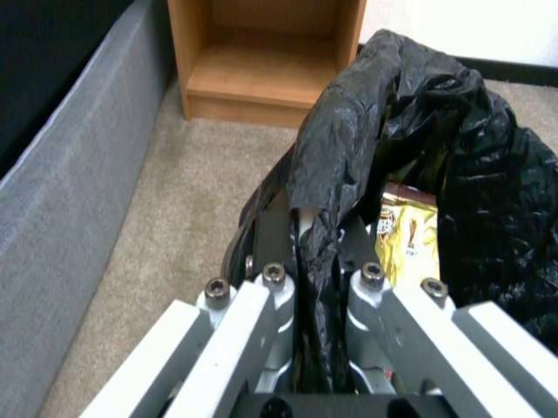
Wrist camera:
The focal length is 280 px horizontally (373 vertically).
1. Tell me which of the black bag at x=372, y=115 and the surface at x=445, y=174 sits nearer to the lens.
The black bag at x=372, y=115
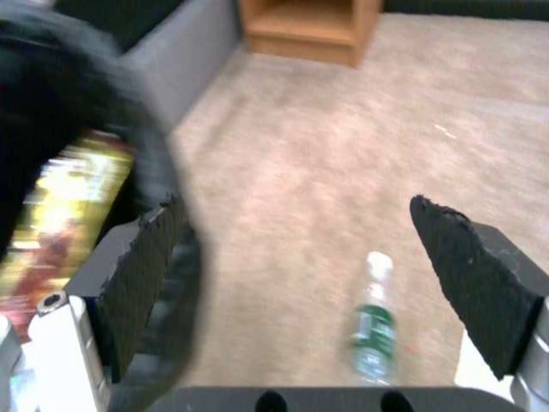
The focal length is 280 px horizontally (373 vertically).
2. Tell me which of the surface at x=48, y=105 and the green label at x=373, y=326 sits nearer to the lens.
The surface at x=48, y=105
